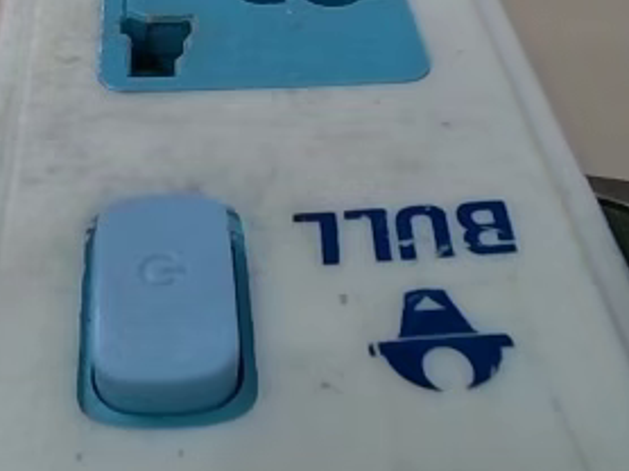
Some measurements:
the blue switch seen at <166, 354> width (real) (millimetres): 11
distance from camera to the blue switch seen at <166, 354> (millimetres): 61
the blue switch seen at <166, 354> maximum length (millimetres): 16
